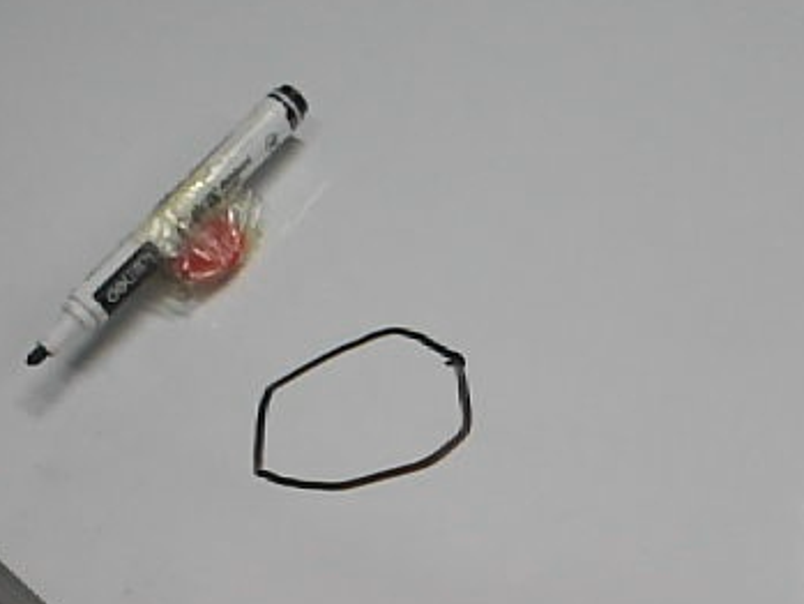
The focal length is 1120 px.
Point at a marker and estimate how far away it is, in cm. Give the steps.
Location: (222, 174)
Endpoints: (36, 364), (299, 92)
Span in pixels = √((299 − 36)² + (364 − 92)²) = 378 px
True span ≈ 13.7 cm
Depth = focal length × true span / span in pixels = 1120 × 13.7 / 378 = 40.6 cm
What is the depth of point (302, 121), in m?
0.437
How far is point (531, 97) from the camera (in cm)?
41.0
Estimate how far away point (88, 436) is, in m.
0.387
